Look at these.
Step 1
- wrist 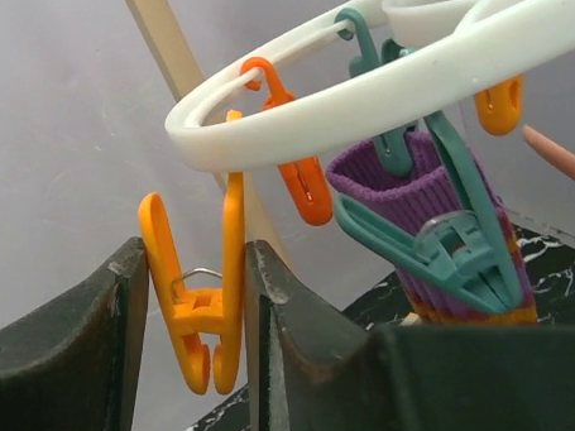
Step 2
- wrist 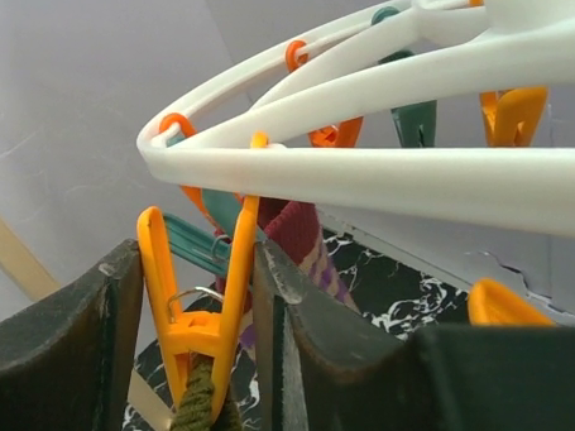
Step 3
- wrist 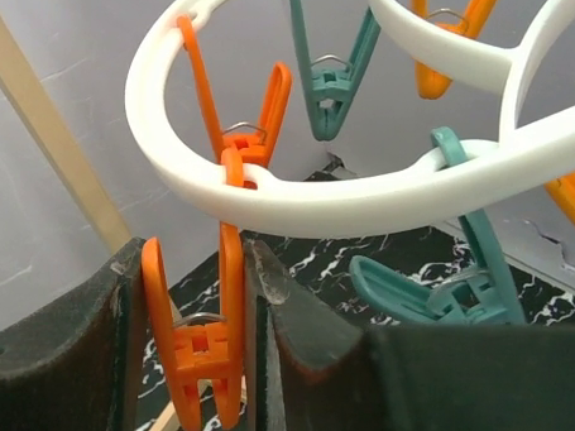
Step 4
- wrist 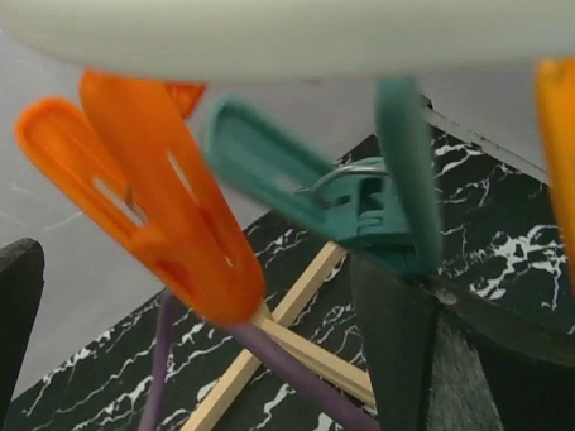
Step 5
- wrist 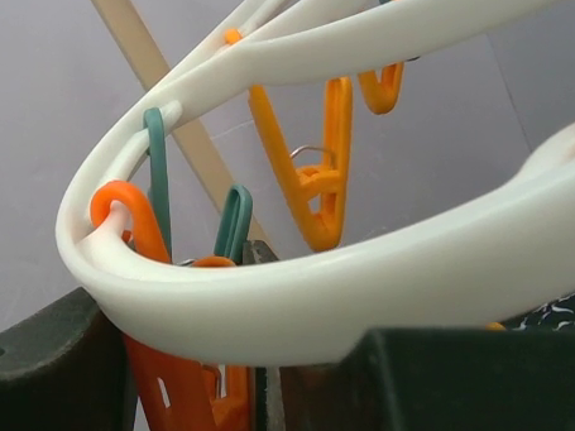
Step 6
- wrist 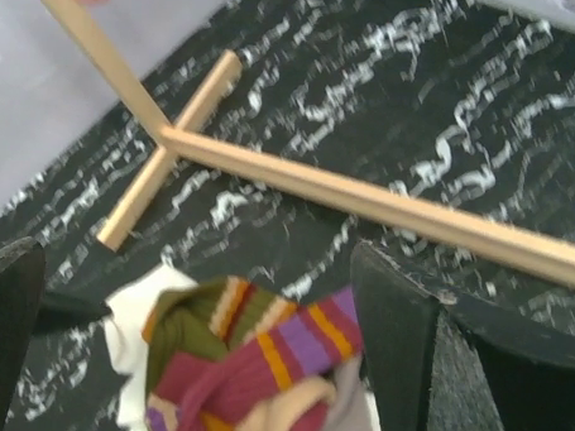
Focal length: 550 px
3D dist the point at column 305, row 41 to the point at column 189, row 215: 25.5 centimetres.
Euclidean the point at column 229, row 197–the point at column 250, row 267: 8.7 centimetres.
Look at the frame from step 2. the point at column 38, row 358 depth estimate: 6.6 centimetres.
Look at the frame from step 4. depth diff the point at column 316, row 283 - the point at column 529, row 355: 53.6 centimetres.
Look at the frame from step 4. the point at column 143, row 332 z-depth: 62.9 centimetres.
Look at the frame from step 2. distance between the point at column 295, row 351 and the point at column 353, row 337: 1.1 centimetres.
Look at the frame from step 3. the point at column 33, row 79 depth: 36.8 centimetres.
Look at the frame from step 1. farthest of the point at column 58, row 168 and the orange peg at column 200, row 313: The point at column 58, row 168.
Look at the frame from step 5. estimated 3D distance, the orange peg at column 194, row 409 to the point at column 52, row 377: 4.6 centimetres.
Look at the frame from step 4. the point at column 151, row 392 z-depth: 56.2 centimetres.
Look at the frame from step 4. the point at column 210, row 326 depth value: 61.1 centimetres.
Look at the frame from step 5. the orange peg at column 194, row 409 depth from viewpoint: 10.1 centimetres.
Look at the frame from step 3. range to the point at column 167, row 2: 60.6 centimetres.
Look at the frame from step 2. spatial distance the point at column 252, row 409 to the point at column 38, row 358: 58.5 centimetres.
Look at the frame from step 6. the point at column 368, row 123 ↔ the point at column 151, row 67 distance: 32.7 centimetres.
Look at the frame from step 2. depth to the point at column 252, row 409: 61.6 centimetres.
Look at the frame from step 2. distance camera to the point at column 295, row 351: 7.4 centimetres.
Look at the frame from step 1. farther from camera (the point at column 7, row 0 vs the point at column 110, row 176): The point at column 110, row 176.
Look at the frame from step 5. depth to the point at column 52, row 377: 6.0 centimetres.
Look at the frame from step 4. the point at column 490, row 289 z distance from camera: 56.1 centimetres.
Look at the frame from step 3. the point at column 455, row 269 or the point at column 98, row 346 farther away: The point at column 455, row 269.
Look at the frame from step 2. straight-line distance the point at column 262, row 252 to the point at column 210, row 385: 3.8 centimetres.
